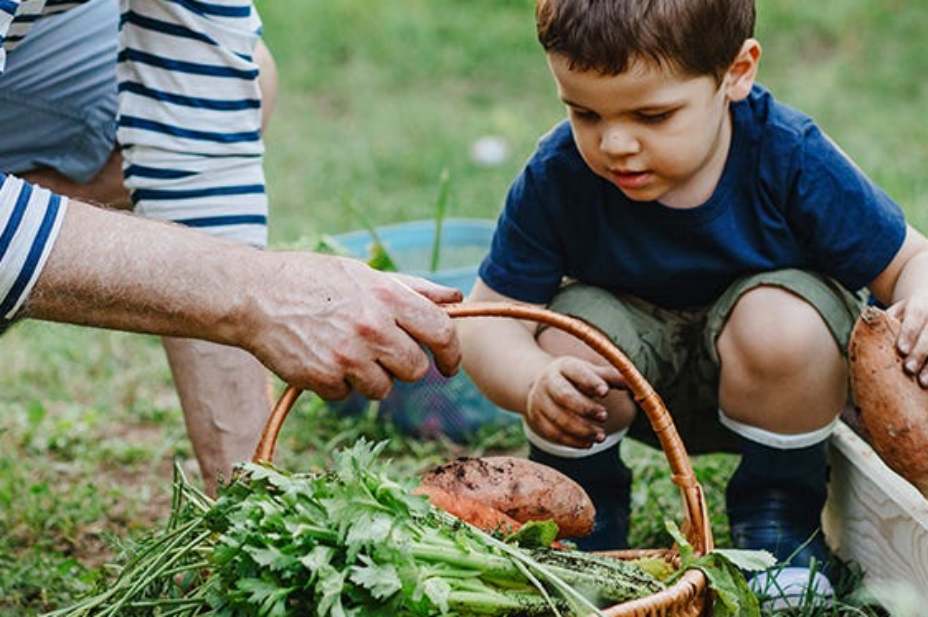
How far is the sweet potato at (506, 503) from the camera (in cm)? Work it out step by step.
Endpoints: (419, 487), (594, 507)
Real size ≈ 20.6 cm
Size in the image = √((594 − 419)² + (507 − 487)²) = 176 px
Focal length ≈ 2050 px
Depth = focal length × real size / size in the image = 2050 × 20.6 / 176 = 239.9 cm
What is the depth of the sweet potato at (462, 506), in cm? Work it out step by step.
Endpoints: (419, 485), (513, 531)
Real size ≈ 12.0 cm
Size in the image = √((513 − 419)² + (531 − 485)²) = 105 px
Depth = focal length × real size / size in the image = 2050 × 12.0 / 105 = 234.3 cm
